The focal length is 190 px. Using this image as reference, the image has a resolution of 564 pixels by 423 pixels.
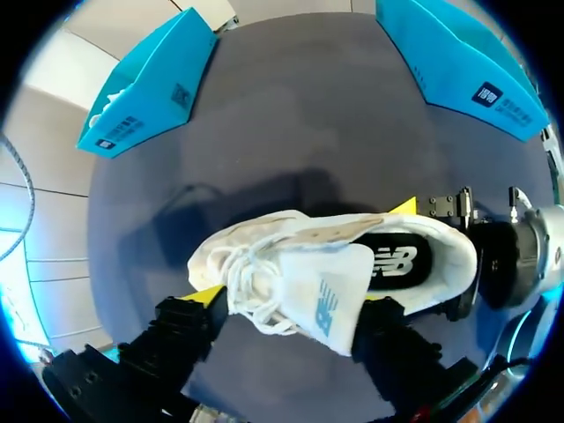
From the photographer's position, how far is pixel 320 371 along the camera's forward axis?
0.198m

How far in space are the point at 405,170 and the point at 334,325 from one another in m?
0.207

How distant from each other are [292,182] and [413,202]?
0.142 meters

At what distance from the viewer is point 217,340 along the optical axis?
0.241m

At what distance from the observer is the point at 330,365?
0.196 metres

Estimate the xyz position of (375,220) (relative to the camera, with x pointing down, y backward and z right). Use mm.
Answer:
(3, -116, 65)

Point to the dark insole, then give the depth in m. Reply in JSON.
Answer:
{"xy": [391, 262], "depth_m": 0.157}

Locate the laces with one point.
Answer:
(250, 286)

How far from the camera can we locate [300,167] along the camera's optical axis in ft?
0.740

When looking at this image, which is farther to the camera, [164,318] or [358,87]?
[358,87]

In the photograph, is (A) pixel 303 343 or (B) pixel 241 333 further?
(B) pixel 241 333

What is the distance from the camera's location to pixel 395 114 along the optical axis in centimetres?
19.6

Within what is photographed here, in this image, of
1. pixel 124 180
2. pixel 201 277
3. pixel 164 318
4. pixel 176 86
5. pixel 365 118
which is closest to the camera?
pixel 164 318

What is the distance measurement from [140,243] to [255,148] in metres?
0.294

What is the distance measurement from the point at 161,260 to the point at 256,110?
296 millimetres

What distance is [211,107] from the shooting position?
272 mm

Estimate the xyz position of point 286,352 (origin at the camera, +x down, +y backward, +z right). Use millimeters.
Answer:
(192, -213, 9)

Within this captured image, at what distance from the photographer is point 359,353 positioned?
58mm

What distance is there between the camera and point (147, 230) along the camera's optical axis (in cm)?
29.2

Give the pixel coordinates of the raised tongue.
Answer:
(331, 295)
